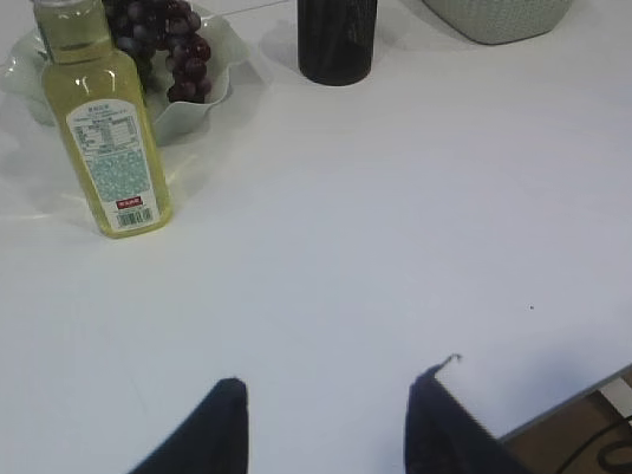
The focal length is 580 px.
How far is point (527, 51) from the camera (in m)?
0.66
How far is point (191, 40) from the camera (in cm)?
53.6
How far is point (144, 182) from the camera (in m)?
0.44
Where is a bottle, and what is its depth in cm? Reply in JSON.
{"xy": [92, 85], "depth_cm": 37.0}
